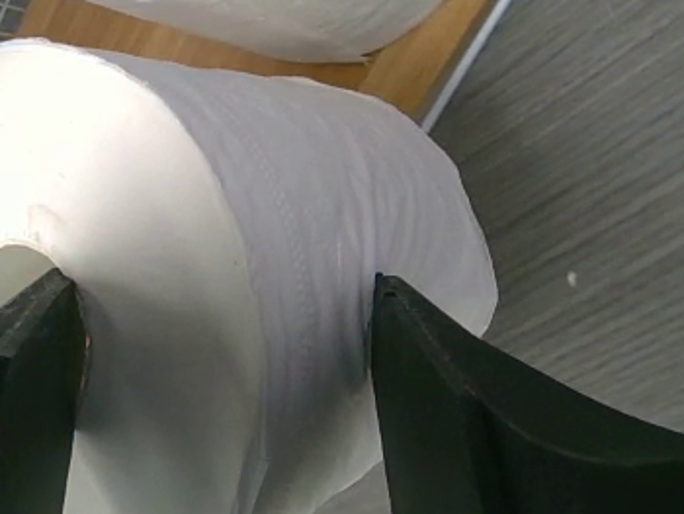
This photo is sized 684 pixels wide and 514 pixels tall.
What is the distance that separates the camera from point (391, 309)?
0.428 feet

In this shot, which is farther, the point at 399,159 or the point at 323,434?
the point at 399,159

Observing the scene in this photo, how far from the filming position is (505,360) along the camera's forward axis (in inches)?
4.10

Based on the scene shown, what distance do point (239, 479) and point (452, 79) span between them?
0.156 meters

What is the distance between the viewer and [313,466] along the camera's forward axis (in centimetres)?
13.4

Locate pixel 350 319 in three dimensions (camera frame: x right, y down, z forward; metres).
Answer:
(0.001, 0.011, 0.135)

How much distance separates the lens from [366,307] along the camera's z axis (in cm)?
14.1

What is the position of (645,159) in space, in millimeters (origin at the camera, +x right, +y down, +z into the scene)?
(81, -27, 215)

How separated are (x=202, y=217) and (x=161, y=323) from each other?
0.75 inches

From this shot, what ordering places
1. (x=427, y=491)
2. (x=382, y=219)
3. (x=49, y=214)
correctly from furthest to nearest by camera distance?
(x=382, y=219)
(x=49, y=214)
(x=427, y=491)

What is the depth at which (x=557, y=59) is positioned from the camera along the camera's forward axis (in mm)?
225

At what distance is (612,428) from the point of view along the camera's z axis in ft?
0.267

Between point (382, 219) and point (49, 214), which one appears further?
point (382, 219)

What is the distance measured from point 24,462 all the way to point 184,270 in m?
0.035

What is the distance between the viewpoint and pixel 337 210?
0.136 metres

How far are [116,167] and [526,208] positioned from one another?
14.3 cm

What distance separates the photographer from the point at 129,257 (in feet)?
0.396

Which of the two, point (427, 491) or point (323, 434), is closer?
point (427, 491)

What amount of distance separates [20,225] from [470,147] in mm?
146

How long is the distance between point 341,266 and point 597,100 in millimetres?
120

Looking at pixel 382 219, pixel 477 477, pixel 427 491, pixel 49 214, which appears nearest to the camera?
pixel 477 477

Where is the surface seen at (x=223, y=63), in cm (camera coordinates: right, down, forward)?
(-4.2, -6.8, 26.4)

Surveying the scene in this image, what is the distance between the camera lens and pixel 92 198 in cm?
12.3
